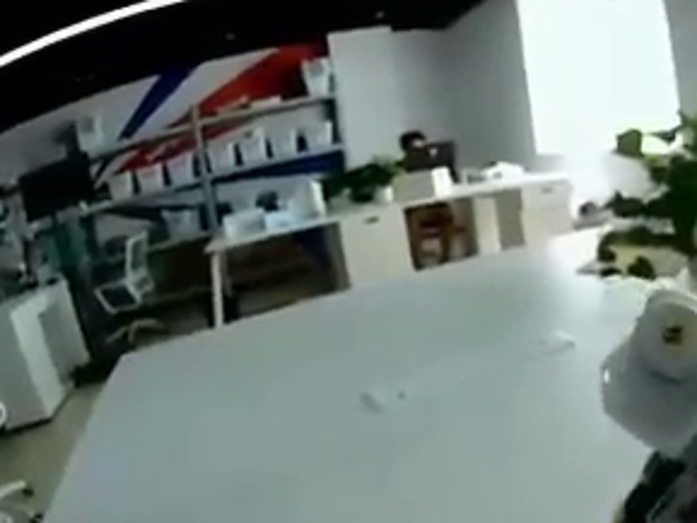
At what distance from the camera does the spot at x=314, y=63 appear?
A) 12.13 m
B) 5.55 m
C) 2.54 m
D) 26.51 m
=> B) 5.55 m
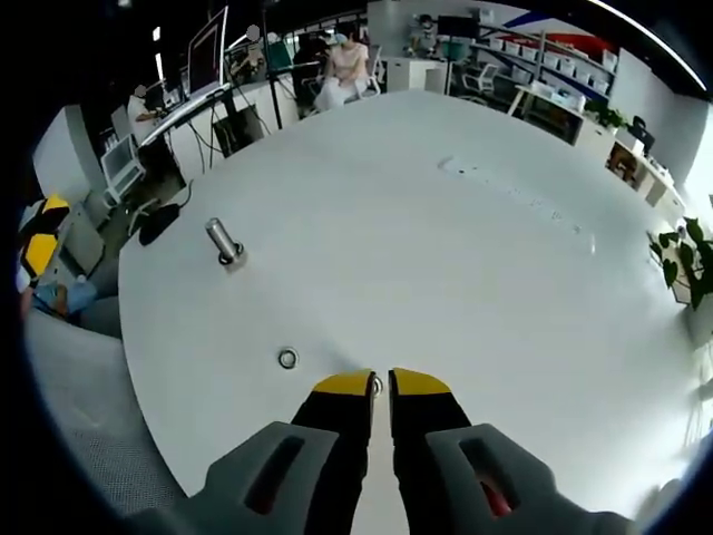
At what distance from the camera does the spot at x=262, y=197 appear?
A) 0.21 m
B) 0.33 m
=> B) 0.33 m
